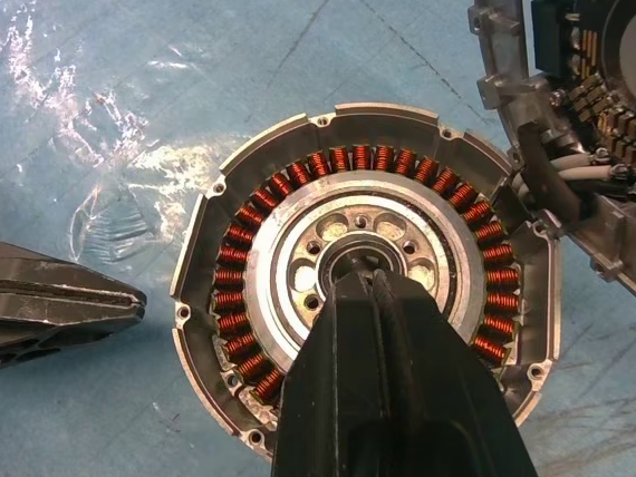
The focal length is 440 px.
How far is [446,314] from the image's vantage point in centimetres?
11.4

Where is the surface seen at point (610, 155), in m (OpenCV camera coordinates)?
(0.055, -0.016, 0.082)

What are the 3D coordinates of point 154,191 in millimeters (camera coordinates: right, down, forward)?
(-61, -18, 164)

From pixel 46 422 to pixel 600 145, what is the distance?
6.64 inches

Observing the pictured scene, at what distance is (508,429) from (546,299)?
5.7 centimetres

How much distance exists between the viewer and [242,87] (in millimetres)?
178

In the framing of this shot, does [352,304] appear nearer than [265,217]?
Yes

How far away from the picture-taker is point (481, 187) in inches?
4.75

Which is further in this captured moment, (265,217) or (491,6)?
(265,217)

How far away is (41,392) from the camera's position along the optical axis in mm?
141

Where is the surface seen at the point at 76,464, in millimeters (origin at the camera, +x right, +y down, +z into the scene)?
(-74, 69, 134)

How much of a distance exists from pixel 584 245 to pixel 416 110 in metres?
0.054

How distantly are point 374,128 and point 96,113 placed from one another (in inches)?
4.71

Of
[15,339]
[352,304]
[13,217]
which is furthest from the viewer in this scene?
[13,217]

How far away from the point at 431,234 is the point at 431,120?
0.032m

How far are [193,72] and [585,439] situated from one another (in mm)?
188

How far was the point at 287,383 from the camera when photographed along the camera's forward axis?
0.232 ft

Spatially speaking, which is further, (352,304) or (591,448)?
(591,448)

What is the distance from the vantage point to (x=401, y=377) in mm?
63

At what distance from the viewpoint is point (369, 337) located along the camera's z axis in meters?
0.069

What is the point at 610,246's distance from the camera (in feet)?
0.287

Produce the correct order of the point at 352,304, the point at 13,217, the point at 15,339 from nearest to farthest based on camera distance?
the point at 352,304 < the point at 15,339 < the point at 13,217

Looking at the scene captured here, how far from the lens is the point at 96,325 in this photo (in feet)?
0.377
